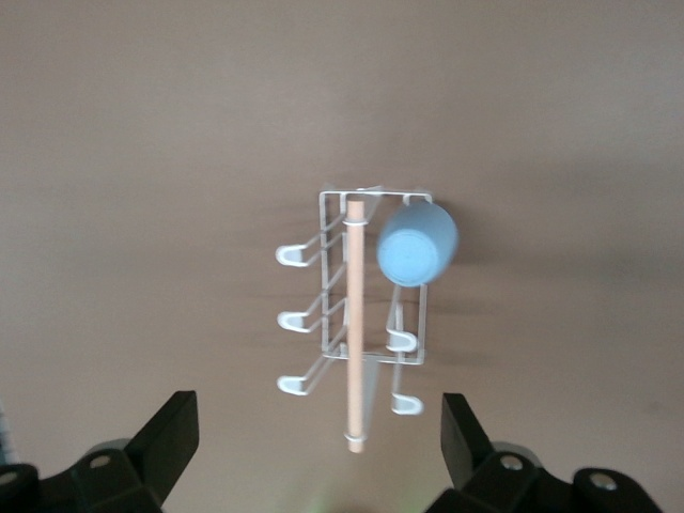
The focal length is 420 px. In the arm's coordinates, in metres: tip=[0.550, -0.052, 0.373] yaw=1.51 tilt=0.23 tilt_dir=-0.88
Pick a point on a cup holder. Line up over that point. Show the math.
Cup holder: pixel (356, 278)
Spot straight below the gripper: (386, 238)
Error right in the picture: about -0.013 m
Error up in the picture: about -0.002 m
Picture right, in the arm's axes = (cos(yaw), sin(yaw)) = (cos(1.51), sin(1.51)) = (0.061, 0.998)
Picture up, in the arm's axes = (-sin(yaw), cos(yaw)) = (-0.998, 0.061)
Move = error right * picture right + error up * picture up = -0.013 * (0.061, 0.998) + (-0.002) * (-0.998, 0.061) = (0.001, -0.013) m
Goal = tip + move = (0.550, -0.052) + (0.001, -0.013) = (0.551, -0.065) m
Distance to move = sqrt(0.001^2 + (-0.013)^2) = 0.013 m
Lined up to begin with (within 0.02 m)? 0.013 < 0.02, so yes
